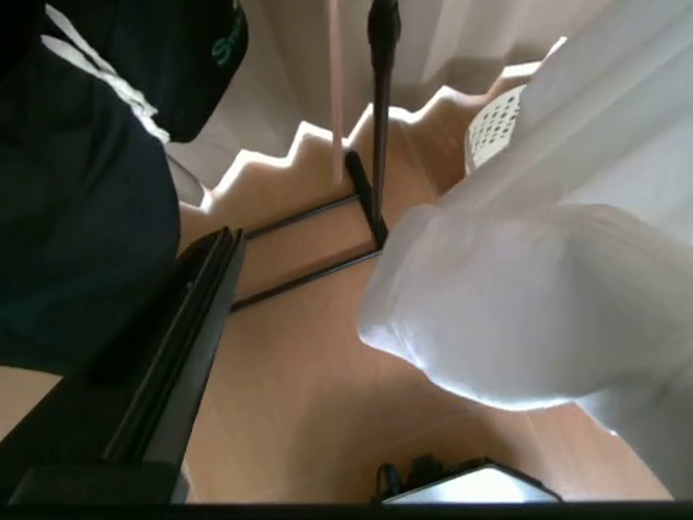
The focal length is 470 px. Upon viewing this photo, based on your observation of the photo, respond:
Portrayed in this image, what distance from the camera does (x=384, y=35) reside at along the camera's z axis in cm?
48.3

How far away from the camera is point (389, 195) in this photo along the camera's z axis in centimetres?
130.6

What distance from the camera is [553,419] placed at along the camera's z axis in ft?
3.824

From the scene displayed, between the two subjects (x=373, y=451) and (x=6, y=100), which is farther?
(x=373, y=451)

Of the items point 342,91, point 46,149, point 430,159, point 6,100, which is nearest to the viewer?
point 6,100

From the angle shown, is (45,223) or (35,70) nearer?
(35,70)

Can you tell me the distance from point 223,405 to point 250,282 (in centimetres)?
31.7

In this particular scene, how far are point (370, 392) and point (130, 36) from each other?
96.1cm

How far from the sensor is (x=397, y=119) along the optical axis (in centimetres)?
135.5

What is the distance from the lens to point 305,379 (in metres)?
1.219

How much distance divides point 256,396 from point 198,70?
0.853m

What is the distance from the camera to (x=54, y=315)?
497 mm

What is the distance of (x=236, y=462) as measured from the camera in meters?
1.182

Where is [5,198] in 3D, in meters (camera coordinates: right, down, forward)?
(-0.259, -0.047, 0.376)

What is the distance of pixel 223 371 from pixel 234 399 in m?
0.075

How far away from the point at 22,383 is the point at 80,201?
1.001 m

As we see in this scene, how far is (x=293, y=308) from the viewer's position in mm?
1257

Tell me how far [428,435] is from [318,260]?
52.8 centimetres

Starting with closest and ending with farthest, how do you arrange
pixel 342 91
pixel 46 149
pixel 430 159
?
pixel 46 149 < pixel 342 91 < pixel 430 159

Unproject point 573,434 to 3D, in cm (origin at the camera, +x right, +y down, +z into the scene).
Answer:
(57.5, 44.2, 116.1)

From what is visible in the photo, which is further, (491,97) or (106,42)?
(491,97)

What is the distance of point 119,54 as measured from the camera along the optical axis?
17.82 inches

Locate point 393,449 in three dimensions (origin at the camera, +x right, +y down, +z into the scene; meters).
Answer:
(0.116, 0.471, 1.169)
